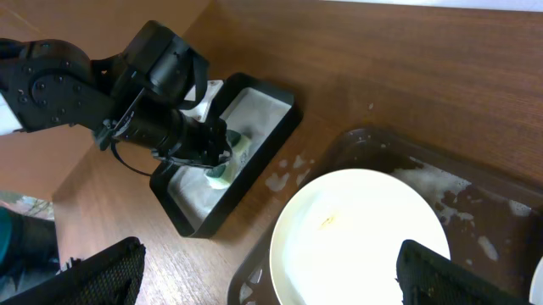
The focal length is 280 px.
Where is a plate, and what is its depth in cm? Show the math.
Pixel: (349, 219)
Endpoints: (272, 237), (444, 236)
Size in the image = sqrt((444 - 272)**2 + (237 - 236)**2) = 172 px
Real size ~ 18.2 cm
Depth = focal length * real size / size in the image = 280 * 18.2 / 172 = 29.6 cm
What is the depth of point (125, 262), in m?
0.084
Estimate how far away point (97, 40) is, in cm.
74.1
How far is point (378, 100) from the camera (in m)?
0.383
